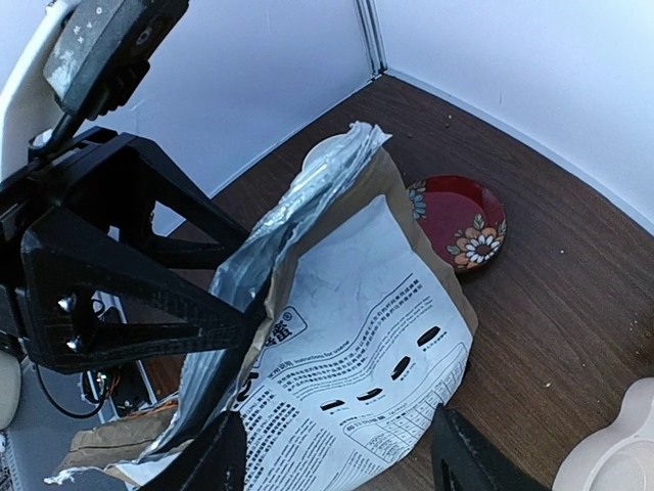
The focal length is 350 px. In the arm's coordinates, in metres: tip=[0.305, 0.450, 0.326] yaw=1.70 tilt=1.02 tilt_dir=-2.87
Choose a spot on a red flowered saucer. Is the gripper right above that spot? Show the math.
Red flowered saucer: pixel (460, 214)
Where the gripper would land: (392, 439)
Gap right in the image ≈ 0.110 m
Gap up in the image ≈ 0.283 m
Image right, in the arm's axes = (cos(yaw), sin(yaw)) = (cos(1.70), sin(1.70)) = (-0.129, 0.992)
Image up, in the arm's axes = (-sin(yaw), cos(yaw)) = (-0.992, -0.129)
Move = gap right · image right + gap up · image up = 0.110 · (-0.129, 0.992) + 0.283 · (-0.992, -0.129) = (-0.295, 0.073) m
New position = tip + move = (0.305, 0.450) + (-0.295, 0.073) = (0.010, 0.523) m
Distance to move = √((-0.295)² + 0.073²) = 0.304 m
Lined up (within 0.02 m)? 0.304 ≥ 0.02, so no
